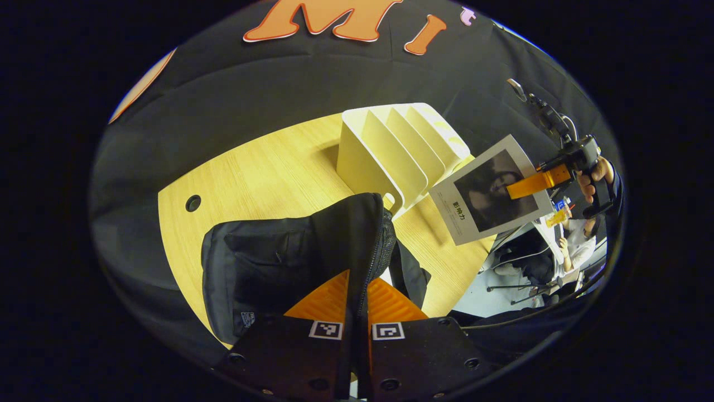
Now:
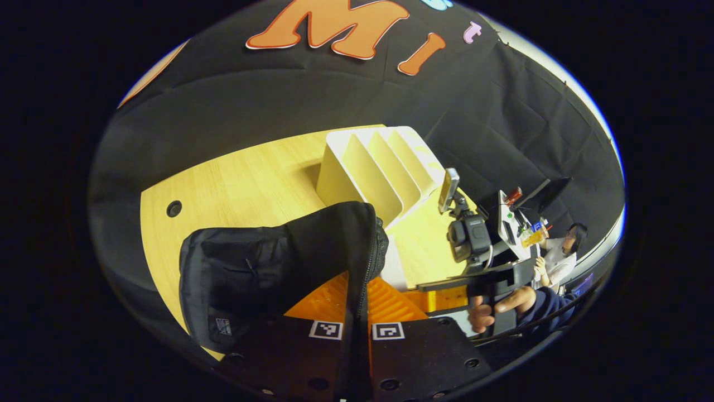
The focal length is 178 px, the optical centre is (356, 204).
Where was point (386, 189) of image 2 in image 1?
[409, 164]
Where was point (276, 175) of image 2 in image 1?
[294, 159]
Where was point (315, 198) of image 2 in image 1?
[336, 178]
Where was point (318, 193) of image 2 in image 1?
[339, 173]
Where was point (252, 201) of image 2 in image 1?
[273, 187]
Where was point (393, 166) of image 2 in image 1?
[413, 142]
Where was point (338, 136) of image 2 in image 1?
[354, 114]
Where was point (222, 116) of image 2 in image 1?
[232, 108]
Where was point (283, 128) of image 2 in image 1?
[296, 113]
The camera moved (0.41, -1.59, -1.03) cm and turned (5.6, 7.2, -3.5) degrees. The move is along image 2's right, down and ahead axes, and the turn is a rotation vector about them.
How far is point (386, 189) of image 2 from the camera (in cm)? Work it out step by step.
Match in image 1: (409, 164)
Lens distortion: too large to triangulate
Depth ≈ 39.0 cm
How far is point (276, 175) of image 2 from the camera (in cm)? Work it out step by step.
Match in image 1: (294, 159)
Lens distortion: too large to triangulate
Depth ≈ 46.3 cm
